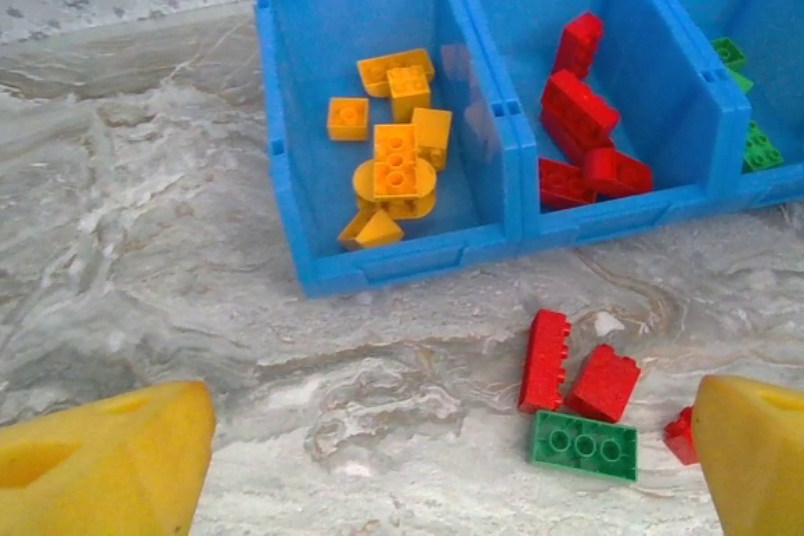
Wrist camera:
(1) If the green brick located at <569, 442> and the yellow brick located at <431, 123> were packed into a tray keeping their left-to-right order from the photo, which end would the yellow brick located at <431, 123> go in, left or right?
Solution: Left.
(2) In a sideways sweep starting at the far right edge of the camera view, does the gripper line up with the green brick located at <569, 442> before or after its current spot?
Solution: Before.
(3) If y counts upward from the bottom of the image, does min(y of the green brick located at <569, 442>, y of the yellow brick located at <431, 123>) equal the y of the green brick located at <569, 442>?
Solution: Yes.
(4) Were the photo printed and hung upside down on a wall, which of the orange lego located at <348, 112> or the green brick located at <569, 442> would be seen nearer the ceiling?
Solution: The green brick.
